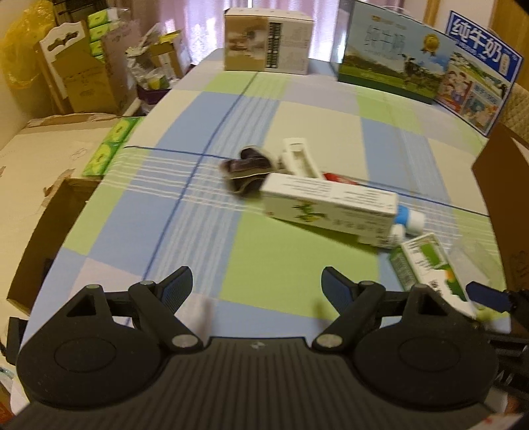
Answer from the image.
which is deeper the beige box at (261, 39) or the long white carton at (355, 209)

beige box

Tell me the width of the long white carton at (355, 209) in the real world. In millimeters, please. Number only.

46

